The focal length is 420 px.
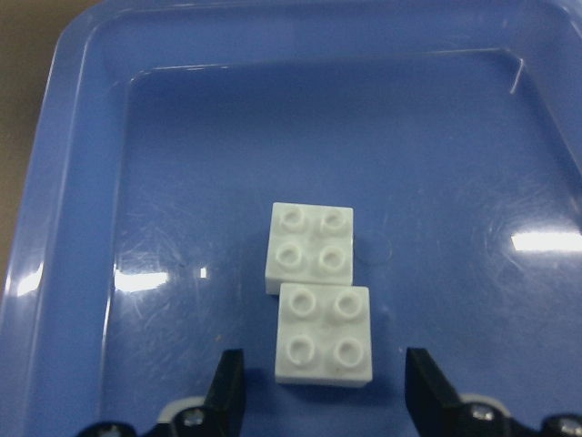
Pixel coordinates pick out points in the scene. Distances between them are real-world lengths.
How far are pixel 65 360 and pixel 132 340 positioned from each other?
0.024 metres

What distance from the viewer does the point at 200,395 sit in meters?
0.153

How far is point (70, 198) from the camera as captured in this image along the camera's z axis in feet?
0.532

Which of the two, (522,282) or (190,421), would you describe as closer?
(190,421)

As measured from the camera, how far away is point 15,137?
0.208 m

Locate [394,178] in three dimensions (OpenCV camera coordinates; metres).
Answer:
(0.047, -0.019, 0.198)

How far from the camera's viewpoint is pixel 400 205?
0.629 ft

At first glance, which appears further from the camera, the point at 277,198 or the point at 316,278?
the point at 277,198

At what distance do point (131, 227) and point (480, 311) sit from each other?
0.150m

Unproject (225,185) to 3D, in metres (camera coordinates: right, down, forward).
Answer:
(-0.031, -0.015, 0.195)

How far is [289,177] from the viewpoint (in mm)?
198

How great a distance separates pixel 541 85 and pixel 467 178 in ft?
0.256

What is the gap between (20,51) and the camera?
0.237 meters

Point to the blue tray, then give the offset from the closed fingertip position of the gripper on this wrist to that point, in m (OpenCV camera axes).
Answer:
[54,181], offset (-0.102, -0.072, 0.000)

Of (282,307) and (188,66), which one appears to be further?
(188,66)

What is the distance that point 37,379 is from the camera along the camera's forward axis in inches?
5.12

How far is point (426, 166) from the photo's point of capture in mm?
202

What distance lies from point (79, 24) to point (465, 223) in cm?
20.1
